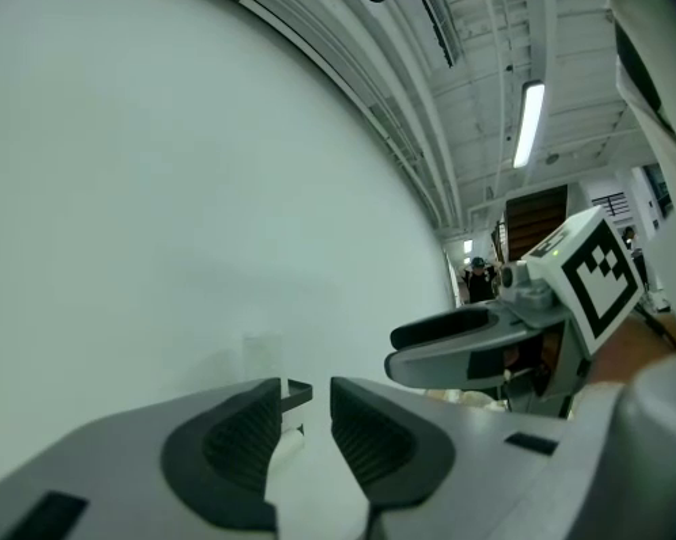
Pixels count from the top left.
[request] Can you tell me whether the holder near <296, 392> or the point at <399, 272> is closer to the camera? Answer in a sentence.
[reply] The holder near <296, 392> and the point at <399, 272> differ in depth, and the closer of them is the holder near <296, 392>.
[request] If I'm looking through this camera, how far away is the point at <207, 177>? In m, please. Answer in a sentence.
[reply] The range from the camera to the point at <207, 177> is 0.311 m.
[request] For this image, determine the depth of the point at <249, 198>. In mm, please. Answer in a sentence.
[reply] From the viewpoint of this photo, the point at <249, 198> is 387 mm away.
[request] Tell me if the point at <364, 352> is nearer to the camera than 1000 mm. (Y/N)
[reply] Y
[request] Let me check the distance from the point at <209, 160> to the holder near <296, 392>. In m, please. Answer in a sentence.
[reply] The holder near <296, 392> lies at a distance from the point at <209, 160> of about 0.442 m.
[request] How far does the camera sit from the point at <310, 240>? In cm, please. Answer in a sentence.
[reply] From where the picture was taken, the point at <310, 240> is about 52.8 cm away.
